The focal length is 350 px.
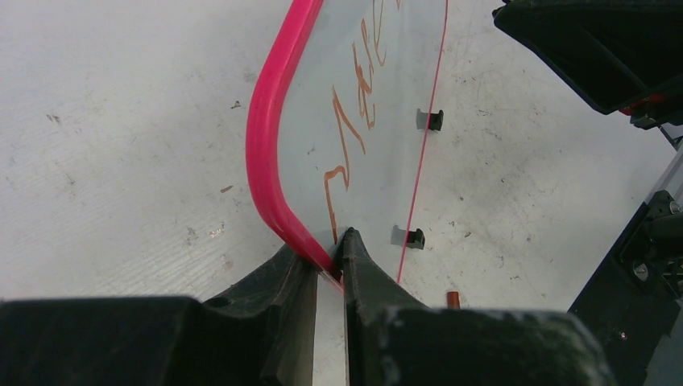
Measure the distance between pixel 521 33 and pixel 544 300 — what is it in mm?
360

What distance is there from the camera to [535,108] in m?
0.528

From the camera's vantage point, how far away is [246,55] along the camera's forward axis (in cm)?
38.2

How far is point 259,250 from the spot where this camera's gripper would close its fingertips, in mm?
192

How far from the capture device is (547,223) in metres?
0.465

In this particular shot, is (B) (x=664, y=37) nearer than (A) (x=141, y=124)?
Yes

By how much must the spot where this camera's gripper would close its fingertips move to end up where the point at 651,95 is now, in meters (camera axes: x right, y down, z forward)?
(0.160, -0.068, 0.021)

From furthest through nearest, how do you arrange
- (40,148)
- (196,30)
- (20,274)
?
(196,30) → (40,148) → (20,274)

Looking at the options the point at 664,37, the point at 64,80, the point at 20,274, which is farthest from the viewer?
the point at 64,80

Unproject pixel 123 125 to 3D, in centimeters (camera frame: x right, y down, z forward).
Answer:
(-19.8, -6.6, 31.7)

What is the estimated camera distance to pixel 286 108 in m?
0.090

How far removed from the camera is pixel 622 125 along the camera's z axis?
59.8cm

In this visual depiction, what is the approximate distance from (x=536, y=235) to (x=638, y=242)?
194 millimetres

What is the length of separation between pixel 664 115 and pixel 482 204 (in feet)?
0.885

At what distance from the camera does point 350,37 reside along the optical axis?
0.126 metres

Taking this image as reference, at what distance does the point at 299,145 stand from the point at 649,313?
609 millimetres

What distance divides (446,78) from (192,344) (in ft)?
1.656

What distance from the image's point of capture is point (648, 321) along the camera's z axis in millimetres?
473

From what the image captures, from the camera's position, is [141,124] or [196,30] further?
[196,30]

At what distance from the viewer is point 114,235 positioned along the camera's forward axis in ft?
0.947

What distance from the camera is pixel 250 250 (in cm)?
32.3

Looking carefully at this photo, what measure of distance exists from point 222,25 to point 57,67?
0.533 feet

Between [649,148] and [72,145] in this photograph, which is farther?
[649,148]

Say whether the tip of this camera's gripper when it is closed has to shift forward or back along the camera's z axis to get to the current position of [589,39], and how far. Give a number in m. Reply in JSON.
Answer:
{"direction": "forward", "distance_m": 0.019}

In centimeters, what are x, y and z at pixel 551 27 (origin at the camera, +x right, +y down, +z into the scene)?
(10.6, -8.5, 17.3)

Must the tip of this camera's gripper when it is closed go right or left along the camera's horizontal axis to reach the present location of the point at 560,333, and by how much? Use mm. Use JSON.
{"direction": "right", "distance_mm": 26}

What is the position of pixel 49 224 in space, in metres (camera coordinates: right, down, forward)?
(-0.232, 0.022, 0.275)
